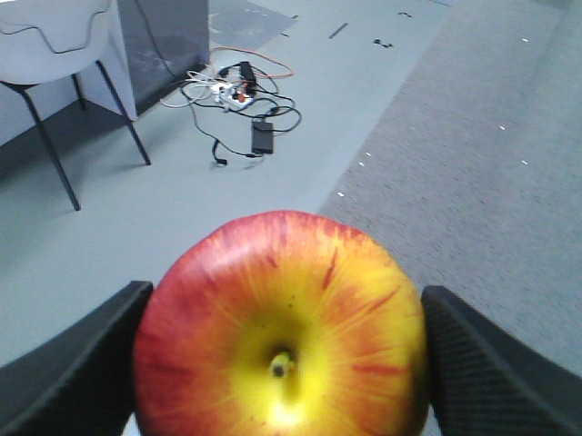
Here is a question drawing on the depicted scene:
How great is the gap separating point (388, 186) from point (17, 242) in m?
1.411

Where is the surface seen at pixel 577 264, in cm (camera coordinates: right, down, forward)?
(41.9, 8.8, 65.5)

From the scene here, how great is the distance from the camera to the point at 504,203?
728 mm

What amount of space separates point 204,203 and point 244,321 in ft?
5.680

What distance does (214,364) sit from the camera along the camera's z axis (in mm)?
96

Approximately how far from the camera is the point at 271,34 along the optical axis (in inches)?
111.73

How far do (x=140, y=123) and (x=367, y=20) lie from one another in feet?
6.015

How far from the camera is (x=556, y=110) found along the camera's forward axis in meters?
0.946

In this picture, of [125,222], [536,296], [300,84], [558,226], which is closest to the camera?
[536,296]

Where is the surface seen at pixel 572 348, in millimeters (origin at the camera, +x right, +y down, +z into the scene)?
(350, 179, 558)

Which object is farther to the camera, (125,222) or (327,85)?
(327,85)

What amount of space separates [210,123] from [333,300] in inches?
83.89

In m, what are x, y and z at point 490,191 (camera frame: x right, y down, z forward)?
(0.334, -0.021, 0.747)

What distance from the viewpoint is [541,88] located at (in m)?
1.002

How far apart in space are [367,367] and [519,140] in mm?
884

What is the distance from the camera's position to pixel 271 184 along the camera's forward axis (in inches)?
75.20

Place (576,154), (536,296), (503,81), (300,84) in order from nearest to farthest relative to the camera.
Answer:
(536,296), (576,154), (503,81), (300,84)

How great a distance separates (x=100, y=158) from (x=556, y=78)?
1.664 m

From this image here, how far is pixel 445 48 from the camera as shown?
1.085 m

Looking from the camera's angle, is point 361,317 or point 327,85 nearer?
point 361,317

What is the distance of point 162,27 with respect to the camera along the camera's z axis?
204.3 cm

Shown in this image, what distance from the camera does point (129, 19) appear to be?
72.71 inches

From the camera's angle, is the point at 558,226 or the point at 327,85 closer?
the point at 558,226
